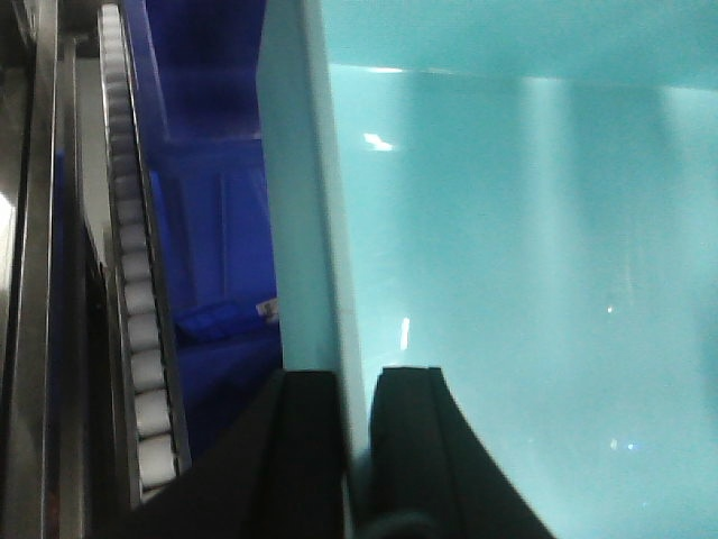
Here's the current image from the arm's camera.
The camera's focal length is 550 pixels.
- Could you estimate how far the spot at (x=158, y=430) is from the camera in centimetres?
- 41.6 centimeters
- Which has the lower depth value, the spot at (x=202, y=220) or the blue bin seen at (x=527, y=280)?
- the blue bin seen at (x=527, y=280)
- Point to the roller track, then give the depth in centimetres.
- (x=136, y=280), 48.8 centimeters
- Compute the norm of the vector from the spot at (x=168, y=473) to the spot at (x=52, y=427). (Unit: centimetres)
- 8.7 centimeters
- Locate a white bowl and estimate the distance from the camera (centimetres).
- There isn't a white bowl in this view.
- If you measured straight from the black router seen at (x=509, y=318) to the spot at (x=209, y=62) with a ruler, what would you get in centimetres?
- There isn't a black router in this view.
